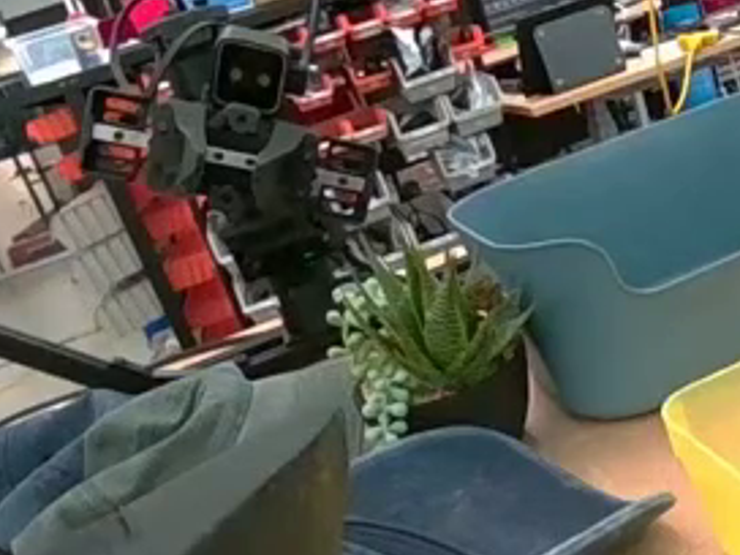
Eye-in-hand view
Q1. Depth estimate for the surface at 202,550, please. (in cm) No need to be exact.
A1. 7 centimeters

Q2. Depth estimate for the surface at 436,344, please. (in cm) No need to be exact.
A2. 47 centimeters

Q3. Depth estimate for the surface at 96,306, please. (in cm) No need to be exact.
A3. 341 centimeters

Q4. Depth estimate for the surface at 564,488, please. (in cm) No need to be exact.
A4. 39 centimeters

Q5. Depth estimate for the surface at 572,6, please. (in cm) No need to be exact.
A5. 252 centimeters

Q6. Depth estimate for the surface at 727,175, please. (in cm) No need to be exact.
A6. 63 centimeters

